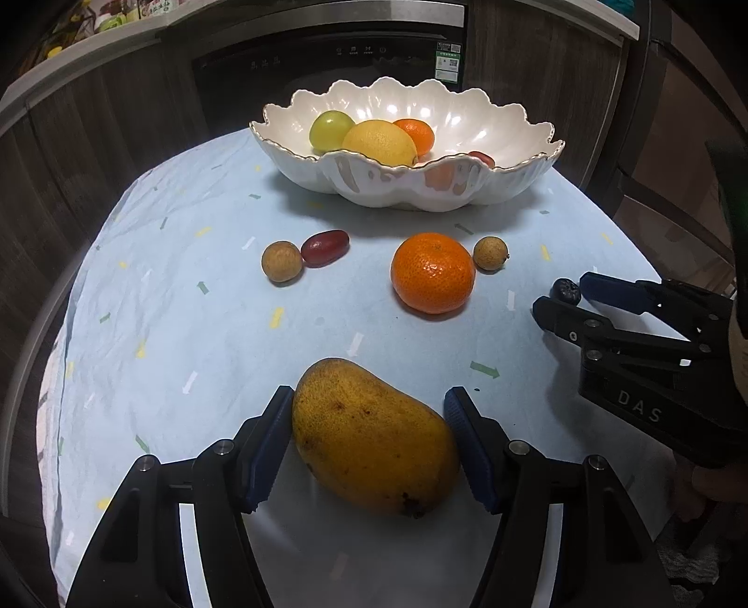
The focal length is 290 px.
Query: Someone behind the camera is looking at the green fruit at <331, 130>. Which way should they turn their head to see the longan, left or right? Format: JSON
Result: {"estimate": "right"}
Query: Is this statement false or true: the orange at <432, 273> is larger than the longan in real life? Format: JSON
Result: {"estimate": "true"}
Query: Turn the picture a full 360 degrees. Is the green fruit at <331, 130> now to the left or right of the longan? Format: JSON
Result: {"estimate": "left"}
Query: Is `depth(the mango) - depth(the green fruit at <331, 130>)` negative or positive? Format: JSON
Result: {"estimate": "negative"}
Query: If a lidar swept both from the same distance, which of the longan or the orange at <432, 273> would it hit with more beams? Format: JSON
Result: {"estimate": "the orange"}
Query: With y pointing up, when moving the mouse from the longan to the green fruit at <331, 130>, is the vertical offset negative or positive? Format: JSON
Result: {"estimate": "positive"}
